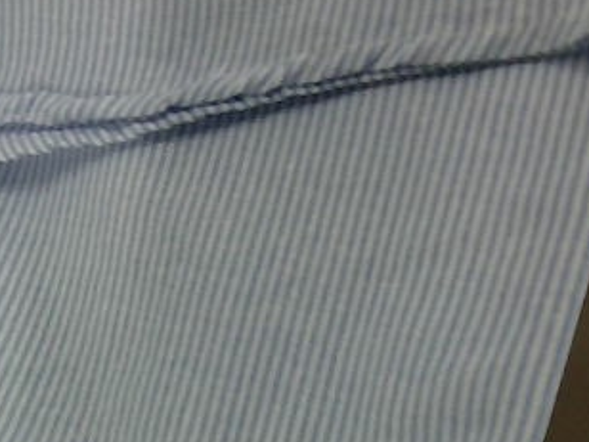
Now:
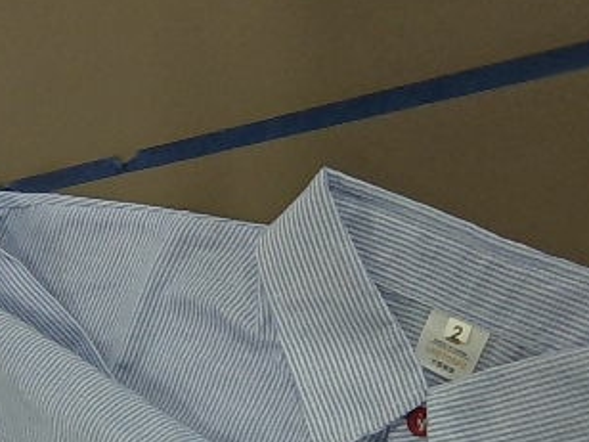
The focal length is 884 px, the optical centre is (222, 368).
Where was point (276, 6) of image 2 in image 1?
out of view
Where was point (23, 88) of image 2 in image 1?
out of view
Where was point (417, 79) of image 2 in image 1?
out of view
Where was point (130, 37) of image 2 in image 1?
out of view
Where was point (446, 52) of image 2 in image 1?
out of view
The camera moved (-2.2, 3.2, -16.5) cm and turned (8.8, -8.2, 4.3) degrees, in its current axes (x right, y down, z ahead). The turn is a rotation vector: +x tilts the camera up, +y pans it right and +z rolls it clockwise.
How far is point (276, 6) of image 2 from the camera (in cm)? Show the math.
Match in image 1: out of view, so can't triangulate
Depth ≈ 39.7 cm
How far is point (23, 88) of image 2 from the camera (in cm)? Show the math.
Match in image 1: out of view, so can't triangulate
Depth ≈ 46.0 cm
